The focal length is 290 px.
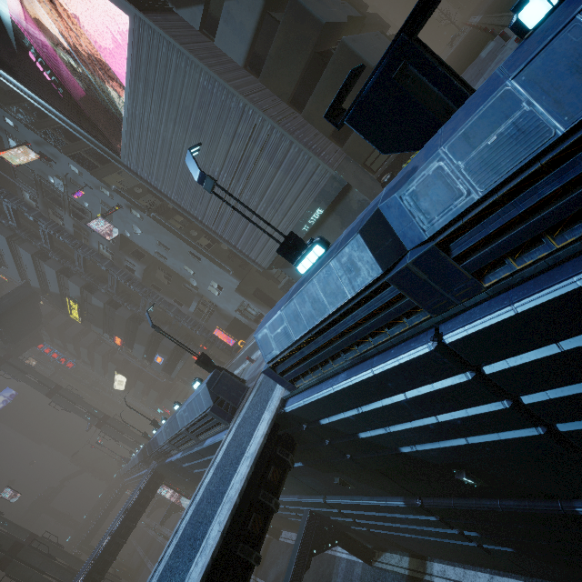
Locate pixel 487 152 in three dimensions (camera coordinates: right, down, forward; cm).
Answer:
(251, -177, 371)

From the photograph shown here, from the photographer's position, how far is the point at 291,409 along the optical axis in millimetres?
9023

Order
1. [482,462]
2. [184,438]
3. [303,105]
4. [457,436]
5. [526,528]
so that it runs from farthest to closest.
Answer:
[184,438], [303,105], [526,528], [482,462], [457,436]

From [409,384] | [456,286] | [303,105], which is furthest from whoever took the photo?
[303,105]

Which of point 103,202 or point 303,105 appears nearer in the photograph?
point 303,105

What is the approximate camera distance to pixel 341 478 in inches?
470

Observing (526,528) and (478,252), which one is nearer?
(478,252)

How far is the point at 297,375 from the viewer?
8406 mm

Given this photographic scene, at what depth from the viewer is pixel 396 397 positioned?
6.63 m

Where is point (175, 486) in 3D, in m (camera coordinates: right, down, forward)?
(-13.81, 23.53, 34.94)

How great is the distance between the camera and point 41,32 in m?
27.5

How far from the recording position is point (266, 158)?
15945 millimetres

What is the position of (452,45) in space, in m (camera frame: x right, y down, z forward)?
(24.34, -36.95, 43.88)

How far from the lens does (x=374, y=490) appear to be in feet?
37.5

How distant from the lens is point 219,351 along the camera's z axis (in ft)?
118

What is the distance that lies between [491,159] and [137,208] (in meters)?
26.7

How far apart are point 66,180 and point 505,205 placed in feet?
108

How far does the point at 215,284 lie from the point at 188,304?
27.6 ft

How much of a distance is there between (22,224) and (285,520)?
131 feet

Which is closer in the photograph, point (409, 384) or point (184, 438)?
point (409, 384)

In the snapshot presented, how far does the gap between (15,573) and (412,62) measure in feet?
169

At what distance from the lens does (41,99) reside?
63.1 ft

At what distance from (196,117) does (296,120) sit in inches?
214
